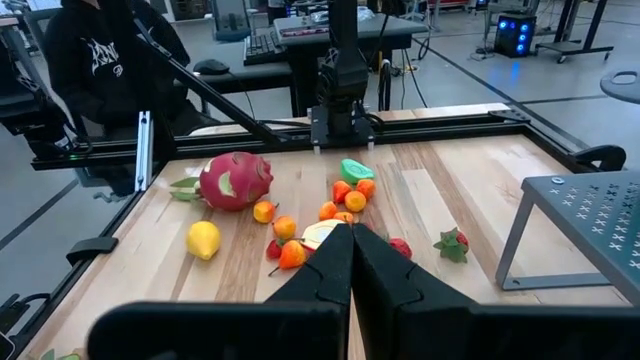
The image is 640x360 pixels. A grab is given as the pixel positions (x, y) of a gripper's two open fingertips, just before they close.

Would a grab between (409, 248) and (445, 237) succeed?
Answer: No

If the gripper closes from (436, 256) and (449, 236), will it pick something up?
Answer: Yes

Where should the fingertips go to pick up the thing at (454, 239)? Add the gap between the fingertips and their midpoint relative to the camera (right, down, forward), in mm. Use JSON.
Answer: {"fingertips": [[434, 257], [472, 245]], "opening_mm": 53, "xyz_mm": [161, 85, 391]}

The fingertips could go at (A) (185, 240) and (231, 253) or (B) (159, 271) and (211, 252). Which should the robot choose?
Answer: A

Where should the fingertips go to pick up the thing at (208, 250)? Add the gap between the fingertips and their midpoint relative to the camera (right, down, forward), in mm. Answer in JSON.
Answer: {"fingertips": [[181, 257], [229, 238]], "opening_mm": 64, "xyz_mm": [-150, 87, 426]}

